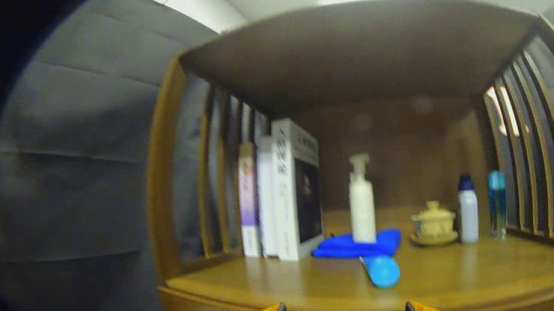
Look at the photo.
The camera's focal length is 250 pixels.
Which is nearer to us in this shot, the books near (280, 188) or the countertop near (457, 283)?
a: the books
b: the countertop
b

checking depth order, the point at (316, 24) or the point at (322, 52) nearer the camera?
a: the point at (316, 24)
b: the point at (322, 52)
a

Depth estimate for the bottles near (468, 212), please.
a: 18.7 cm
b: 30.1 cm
b

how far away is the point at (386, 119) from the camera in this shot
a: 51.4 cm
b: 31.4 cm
a

